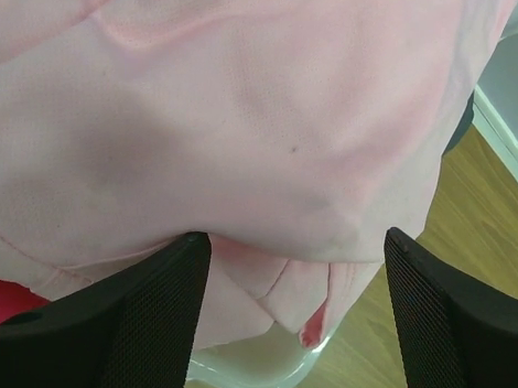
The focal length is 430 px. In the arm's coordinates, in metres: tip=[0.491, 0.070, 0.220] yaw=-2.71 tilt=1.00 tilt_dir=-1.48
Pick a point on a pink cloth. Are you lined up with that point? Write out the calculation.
Pink cloth: at (251, 81)
Spot straight below the gripper: (278, 236)
Error right in the image ~ -0.011 m
Error up in the image ~ 0.057 m
Image right, in the arm's axes = (cos(yaw), sin(yaw)) = (cos(-2.71), sin(-2.71)) = (-0.908, -0.418)
Image up, in the arm's axes = (-sin(yaw), cos(yaw)) = (0.418, -0.908)
Move = error right * image right + error up * image up = -0.011 * (-0.908, -0.418) + 0.057 * (0.418, -0.908) = (0.034, -0.047) m
New position = tip + move = (0.491, 0.070) + (0.034, -0.047) = (0.525, 0.023) m
Distance to move = sqrt(0.034**2 + (-0.047)**2) = 0.058 m
Lined up (within 0.02 m)? 0.058 >= 0.02, so no
